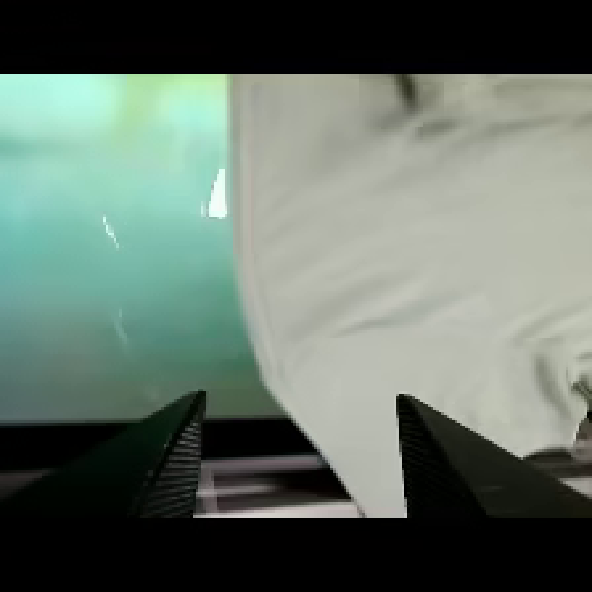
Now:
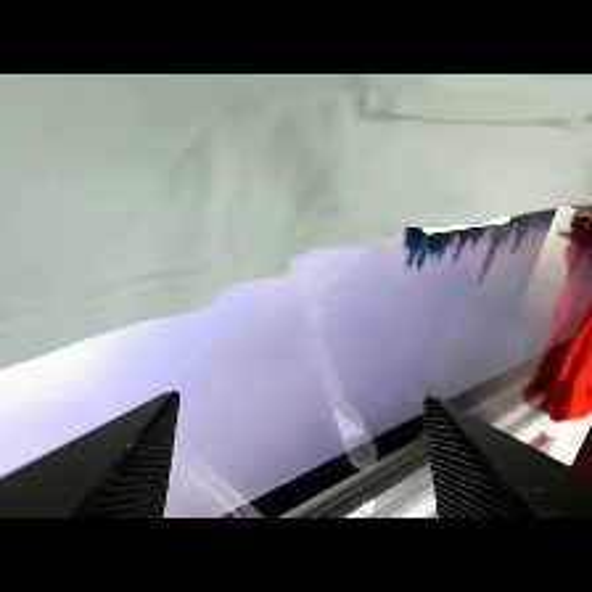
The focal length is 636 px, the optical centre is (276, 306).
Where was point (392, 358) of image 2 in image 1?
out of view
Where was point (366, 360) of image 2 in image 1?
out of view
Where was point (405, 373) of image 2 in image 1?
out of view
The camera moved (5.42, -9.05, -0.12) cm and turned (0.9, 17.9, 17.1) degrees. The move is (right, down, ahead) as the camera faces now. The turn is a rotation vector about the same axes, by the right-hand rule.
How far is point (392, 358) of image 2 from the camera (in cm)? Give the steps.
In image 1: out of view, so can't triangulate
Depth ~ 51.7 cm
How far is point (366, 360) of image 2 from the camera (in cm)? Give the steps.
In image 1: out of view, so can't triangulate
Depth ~ 48.5 cm
